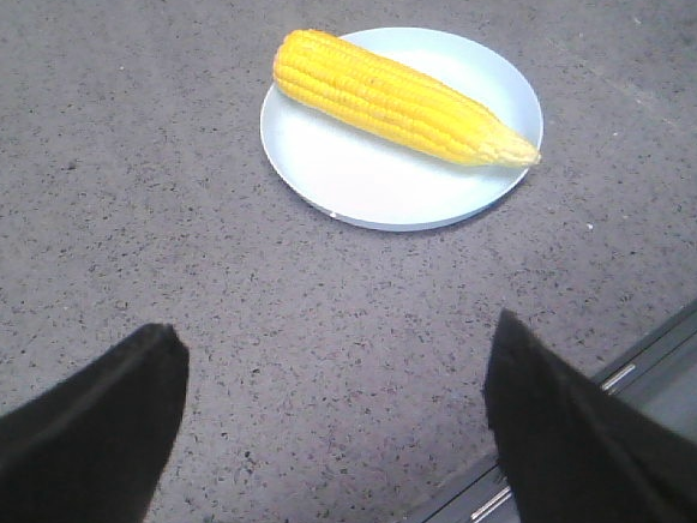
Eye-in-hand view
Depth to the spot at <548, 235>, please. [inches] No need to be exact.
14 inches
Can you see the corn?
yes
how far is it the spot at <520, 318> to the spot at <500, 280>
[inches] No need to be exact.
1 inch
